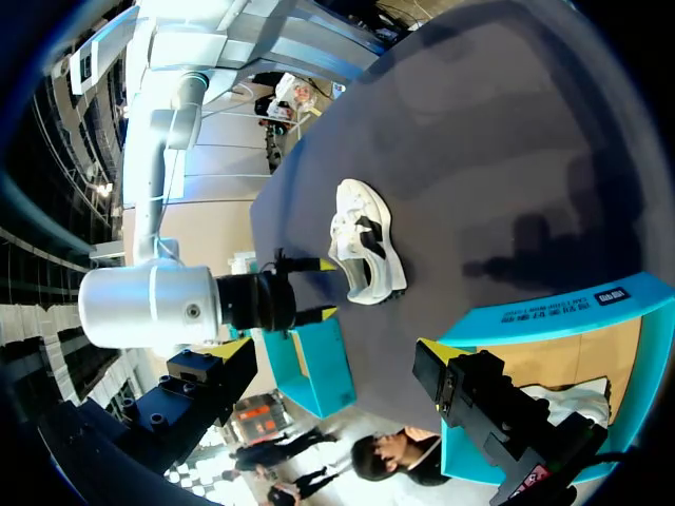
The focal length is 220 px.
Which is farther out, the white sneaker at (x=364, y=236) or pixel (x=185, y=259)?
1) the white sneaker at (x=364, y=236)
2) pixel (x=185, y=259)
2)
Compare the depth of pixel (x=284, y=244) and pixel (x=401, y=303). Which is farther?
1) pixel (x=284, y=244)
2) pixel (x=401, y=303)
1)
the depth at pixel (x=360, y=89)?
1) 478mm
2) 1037mm
1)
